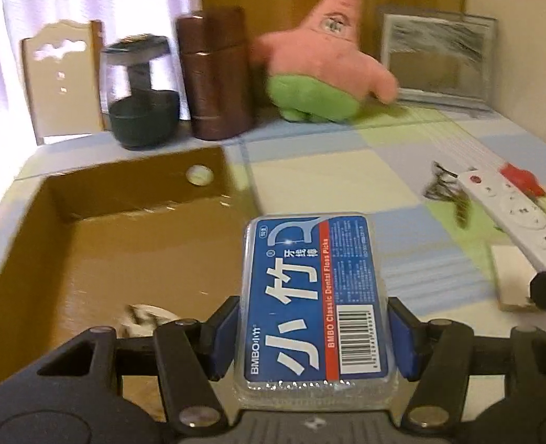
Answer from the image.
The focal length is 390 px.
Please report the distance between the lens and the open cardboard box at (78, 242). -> 39.2 cm from the camera.
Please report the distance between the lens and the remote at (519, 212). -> 18.3 cm from the camera.
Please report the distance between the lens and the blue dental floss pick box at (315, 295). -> 13.6 cm from the camera.
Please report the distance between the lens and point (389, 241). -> 36.4 cm from the camera.
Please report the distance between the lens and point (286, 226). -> 16.1 cm from the camera.
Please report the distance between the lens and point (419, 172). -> 46.2 cm from the camera.
